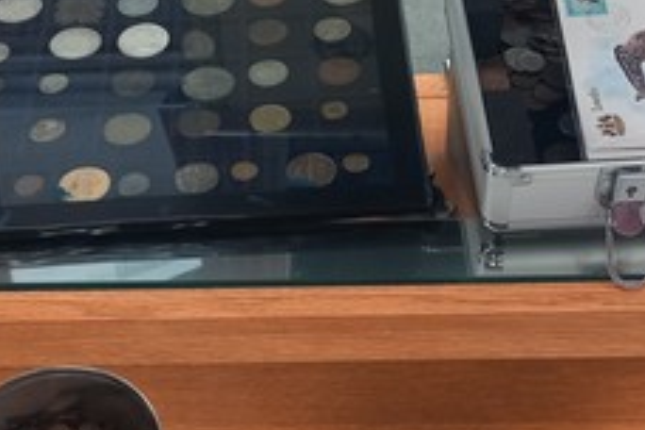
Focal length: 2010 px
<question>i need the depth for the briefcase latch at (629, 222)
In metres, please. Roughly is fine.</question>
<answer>1.3</answer>
